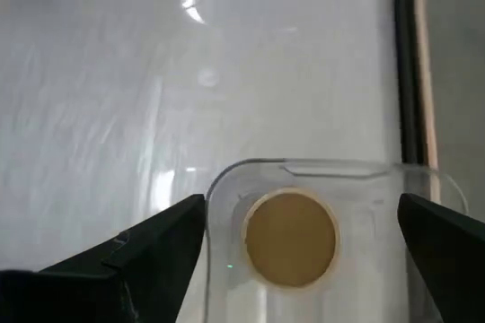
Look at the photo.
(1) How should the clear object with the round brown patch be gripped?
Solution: Gently, by its opposite sides.
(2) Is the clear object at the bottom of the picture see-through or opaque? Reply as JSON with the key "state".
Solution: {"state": "see-through"}
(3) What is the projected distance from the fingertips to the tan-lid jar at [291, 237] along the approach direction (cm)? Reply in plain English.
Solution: The tan-lid jar at [291, 237] lies ahead of the gripper tips, along the gripper axis, by 4.6 centimetres.
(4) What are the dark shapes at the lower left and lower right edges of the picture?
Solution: They are the fingers of the gripper.
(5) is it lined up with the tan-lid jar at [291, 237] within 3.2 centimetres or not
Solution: no
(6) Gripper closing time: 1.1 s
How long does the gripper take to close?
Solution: The gripper takes 1.1 s to close.
